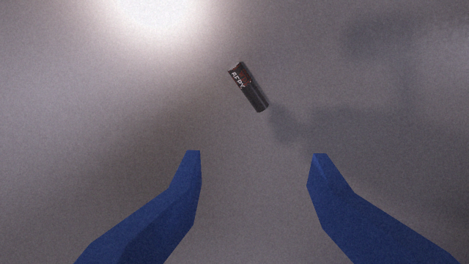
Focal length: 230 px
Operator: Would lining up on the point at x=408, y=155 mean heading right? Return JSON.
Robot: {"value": true}
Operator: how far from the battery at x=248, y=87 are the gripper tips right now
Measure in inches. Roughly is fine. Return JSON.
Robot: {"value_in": 5}
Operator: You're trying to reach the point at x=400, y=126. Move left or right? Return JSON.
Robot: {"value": "right"}
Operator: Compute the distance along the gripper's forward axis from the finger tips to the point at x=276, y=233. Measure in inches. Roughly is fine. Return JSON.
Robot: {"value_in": 5}
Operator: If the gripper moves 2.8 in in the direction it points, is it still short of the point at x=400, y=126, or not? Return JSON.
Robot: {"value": true}
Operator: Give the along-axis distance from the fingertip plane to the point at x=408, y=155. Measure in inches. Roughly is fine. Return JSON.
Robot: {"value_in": 5}
